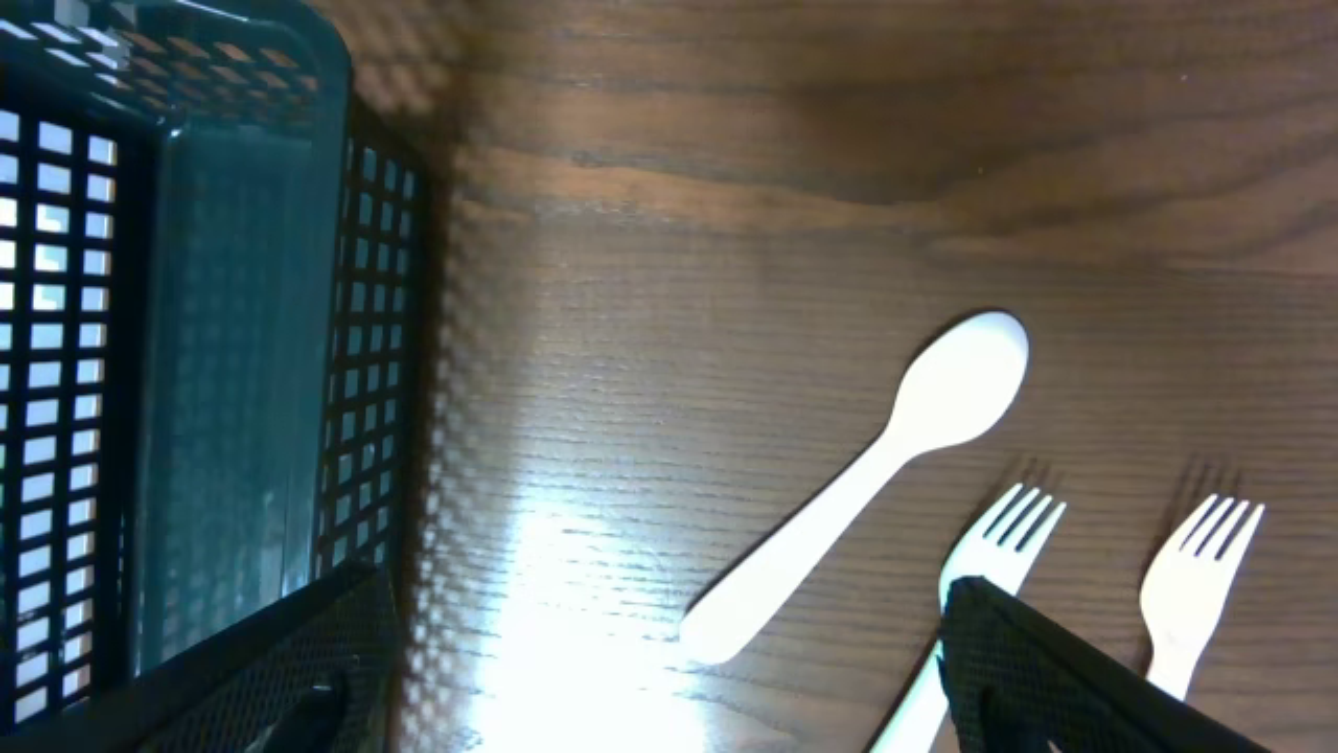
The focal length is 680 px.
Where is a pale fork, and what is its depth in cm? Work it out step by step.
Pixel: (1192, 574)
Opposite edges: (1149, 572), (1224, 603)
Size in the image = sqrt((1224 - 1149)**2 + (603 - 572)**2) = 81 px
Actual size ~ 2.6 cm
Depth = focal length * actual size / size in the image = 680 * 2.6 / 81 = 21.8 cm
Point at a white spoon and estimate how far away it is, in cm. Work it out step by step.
Pixel: (964, 377)
Opposite edges: (689, 656), (1021, 325)
Size in the image = sqrt((1021 - 689)**2 + (656 - 325)**2) = 469 px
Actual size ~ 16.3 cm
Depth = focal length * actual size / size in the image = 680 * 16.3 / 469 = 23.6 cm
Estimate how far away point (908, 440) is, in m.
0.232
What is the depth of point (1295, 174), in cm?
21.8
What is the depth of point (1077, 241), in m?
0.225
